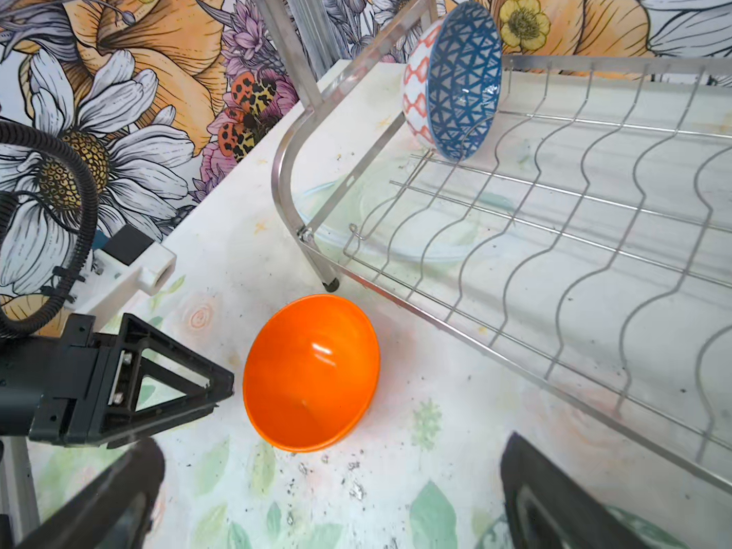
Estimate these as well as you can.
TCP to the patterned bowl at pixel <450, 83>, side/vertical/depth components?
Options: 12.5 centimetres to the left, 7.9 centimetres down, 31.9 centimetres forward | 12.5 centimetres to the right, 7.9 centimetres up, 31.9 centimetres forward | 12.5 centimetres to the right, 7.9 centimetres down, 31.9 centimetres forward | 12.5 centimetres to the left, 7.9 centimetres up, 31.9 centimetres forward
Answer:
12.5 centimetres to the right, 7.9 centimetres up, 31.9 centimetres forward
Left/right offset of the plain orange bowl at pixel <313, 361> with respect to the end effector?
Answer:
1.1 centimetres to the left
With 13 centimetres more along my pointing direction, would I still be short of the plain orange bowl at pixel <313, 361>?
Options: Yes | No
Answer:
Yes
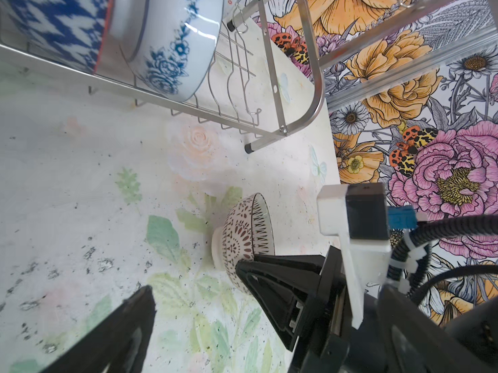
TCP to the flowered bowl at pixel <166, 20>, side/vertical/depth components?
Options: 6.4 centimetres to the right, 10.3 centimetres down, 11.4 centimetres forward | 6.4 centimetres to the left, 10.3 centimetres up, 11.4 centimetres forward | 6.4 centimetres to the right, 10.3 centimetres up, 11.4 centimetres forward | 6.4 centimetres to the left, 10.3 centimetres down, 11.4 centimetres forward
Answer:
6.4 centimetres to the left, 10.3 centimetres up, 11.4 centimetres forward
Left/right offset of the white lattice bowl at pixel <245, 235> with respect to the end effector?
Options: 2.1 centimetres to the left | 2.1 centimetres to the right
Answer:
2.1 centimetres to the left
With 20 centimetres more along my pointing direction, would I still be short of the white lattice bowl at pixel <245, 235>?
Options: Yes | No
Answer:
No
